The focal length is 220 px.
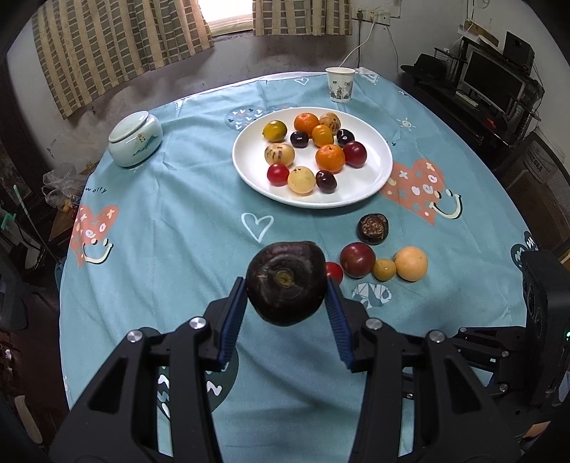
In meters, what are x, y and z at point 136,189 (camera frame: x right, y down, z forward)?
(-0.281, -0.068, 0.341)

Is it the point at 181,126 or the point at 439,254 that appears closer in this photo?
the point at 439,254

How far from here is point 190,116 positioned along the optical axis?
445mm

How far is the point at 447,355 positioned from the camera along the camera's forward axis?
1.99 inches

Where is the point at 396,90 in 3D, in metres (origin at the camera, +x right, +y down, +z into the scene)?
(0.320, -0.390, 0.482)

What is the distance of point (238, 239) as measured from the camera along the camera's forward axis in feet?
0.900

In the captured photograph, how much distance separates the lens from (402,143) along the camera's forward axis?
1.189 ft

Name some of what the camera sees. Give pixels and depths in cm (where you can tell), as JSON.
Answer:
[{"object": "lidded ceramic jar", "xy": [135, 138], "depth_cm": 34.2}, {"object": "white plate", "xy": [374, 178]}, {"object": "dark brown water chestnut", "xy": [286, 281]}, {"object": "paper cup", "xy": [340, 85], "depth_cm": 42.5}, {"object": "blue patterned cloth", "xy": [177, 231], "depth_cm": 28.5}]

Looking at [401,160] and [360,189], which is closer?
[360,189]

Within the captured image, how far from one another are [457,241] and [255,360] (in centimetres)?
31.6

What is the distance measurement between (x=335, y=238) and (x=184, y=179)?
0.259m

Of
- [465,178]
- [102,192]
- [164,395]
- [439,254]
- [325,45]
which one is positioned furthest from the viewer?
[325,45]

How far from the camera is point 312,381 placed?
0.179 meters

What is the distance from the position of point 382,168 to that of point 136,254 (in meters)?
0.394

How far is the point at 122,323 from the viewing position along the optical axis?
206 mm

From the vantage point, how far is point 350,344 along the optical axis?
70 millimetres

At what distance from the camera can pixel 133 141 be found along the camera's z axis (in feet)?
1.119

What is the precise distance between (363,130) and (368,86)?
0.301 m
